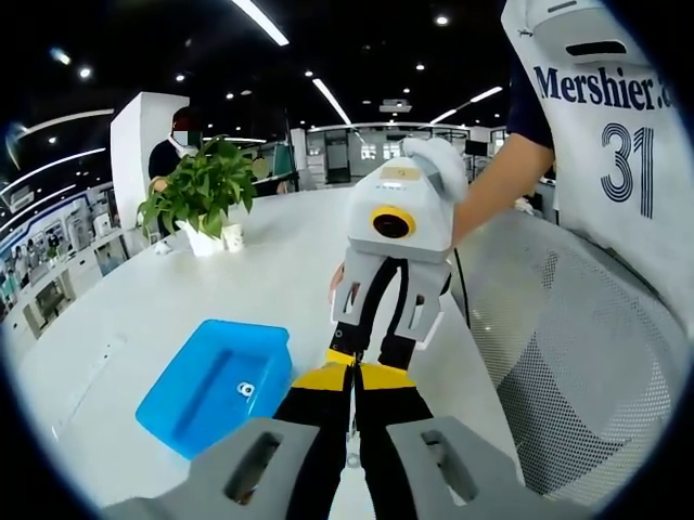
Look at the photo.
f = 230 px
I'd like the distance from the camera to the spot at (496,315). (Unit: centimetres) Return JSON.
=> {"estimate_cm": 25.7}
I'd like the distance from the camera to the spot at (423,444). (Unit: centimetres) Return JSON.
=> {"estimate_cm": 4.4}
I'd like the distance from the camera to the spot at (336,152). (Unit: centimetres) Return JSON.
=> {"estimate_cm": 483.1}
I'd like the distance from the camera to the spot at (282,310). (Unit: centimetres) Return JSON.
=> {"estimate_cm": 34.7}
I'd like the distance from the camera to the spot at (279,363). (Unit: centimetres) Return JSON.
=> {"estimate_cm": 20.7}
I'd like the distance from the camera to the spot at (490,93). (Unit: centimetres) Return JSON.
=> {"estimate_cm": 301.5}
